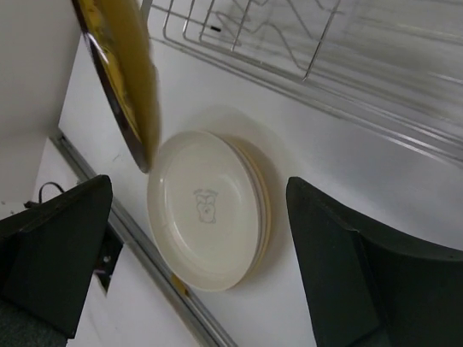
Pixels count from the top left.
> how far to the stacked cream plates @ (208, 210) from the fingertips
292 millimetres
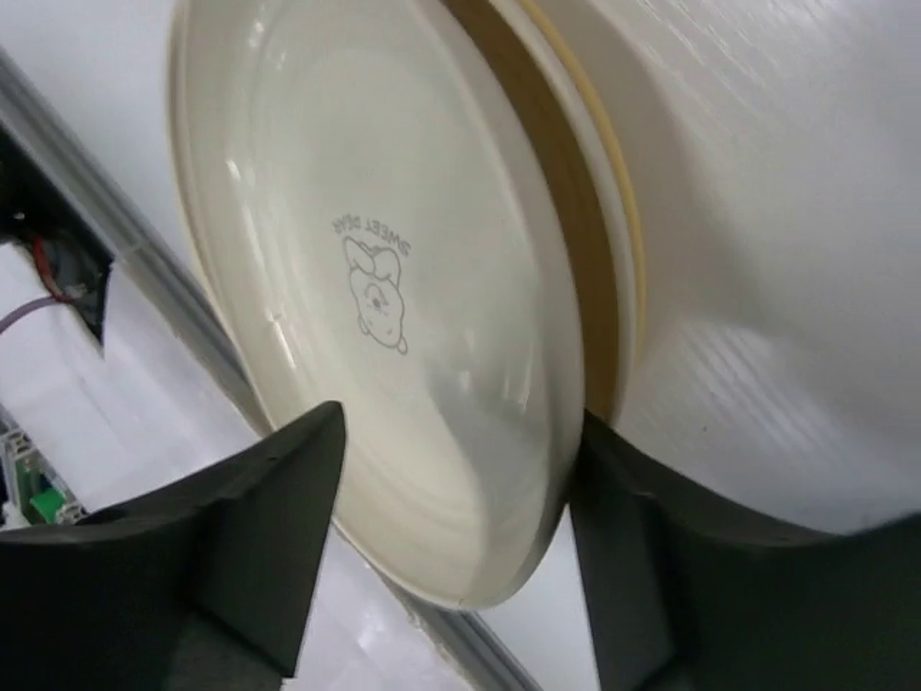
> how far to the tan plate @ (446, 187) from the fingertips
60 millimetres
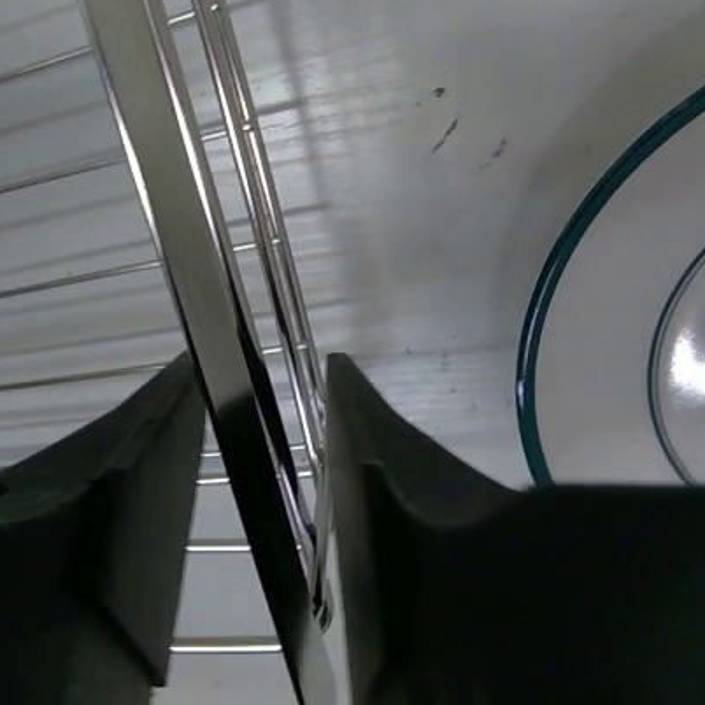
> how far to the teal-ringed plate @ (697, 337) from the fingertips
115 millimetres
